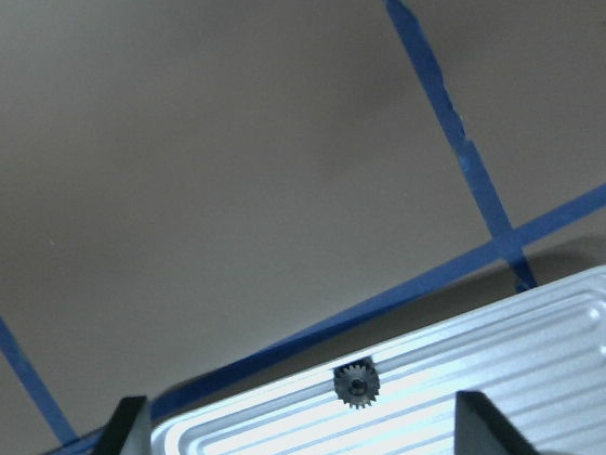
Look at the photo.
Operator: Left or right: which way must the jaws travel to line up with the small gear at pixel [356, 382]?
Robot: For the small gear at pixel [356, 382], it's right.
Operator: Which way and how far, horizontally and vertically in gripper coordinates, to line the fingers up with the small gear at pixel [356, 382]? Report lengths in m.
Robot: It's 0.032 m right and 0.025 m down.
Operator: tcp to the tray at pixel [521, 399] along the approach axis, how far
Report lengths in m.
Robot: 0.082 m.
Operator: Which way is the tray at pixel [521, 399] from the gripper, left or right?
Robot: Right, judging by the image.
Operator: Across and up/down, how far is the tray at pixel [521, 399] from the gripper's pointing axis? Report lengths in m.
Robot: The gripper should go 0.115 m right and 0.037 m down.
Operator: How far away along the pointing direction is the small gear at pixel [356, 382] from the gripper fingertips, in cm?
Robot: It's 7.3 cm.
